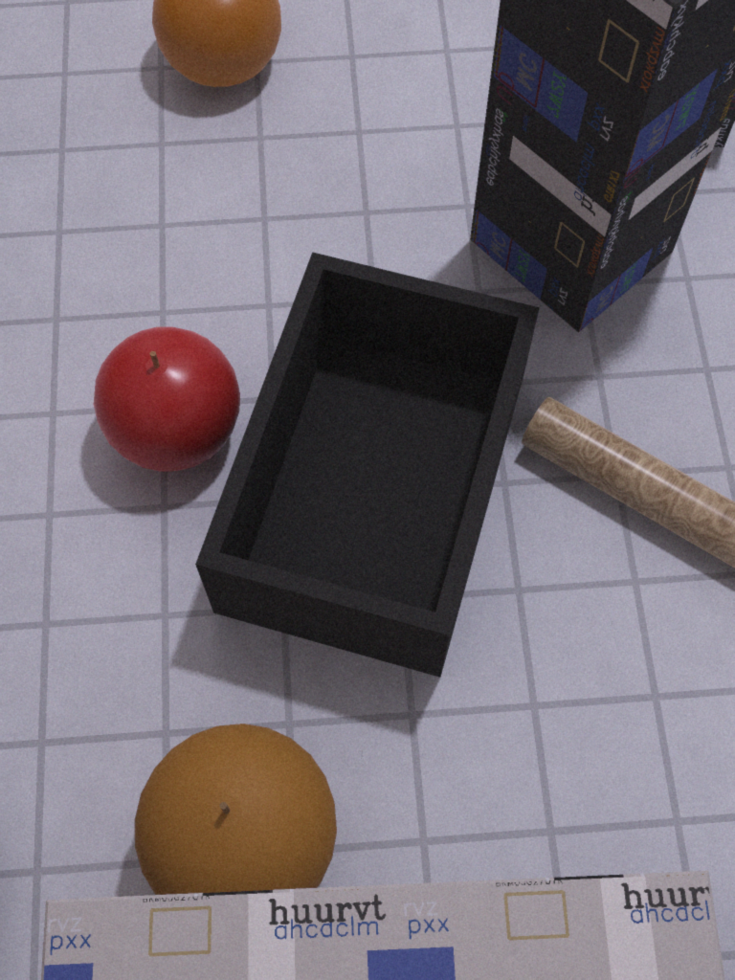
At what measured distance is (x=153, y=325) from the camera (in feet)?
1.943

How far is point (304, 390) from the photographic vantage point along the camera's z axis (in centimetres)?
56.4

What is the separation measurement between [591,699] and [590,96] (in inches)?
9.68

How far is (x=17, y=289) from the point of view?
1.971 ft

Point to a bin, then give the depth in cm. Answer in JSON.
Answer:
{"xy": [368, 463], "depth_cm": 55.8}

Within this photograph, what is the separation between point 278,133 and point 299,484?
0.675ft

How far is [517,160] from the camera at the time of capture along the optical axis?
0.532m

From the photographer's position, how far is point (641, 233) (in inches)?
21.65

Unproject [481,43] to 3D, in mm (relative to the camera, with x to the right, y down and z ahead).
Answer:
(63, -245, 665)

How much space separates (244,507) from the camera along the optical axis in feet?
1.648

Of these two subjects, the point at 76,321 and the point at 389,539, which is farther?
the point at 76,321

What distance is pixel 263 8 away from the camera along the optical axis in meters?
0.611

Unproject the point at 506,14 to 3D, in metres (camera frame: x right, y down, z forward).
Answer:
(0.054, -0.185, 0.472)

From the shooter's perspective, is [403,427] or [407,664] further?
[403,427]

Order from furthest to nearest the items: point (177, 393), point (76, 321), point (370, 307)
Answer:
point (76, 321), point (370, 307), point (177, 393)

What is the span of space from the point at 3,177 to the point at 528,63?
0.962ft

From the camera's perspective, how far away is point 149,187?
626 millimetres

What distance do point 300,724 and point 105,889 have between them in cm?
10.1
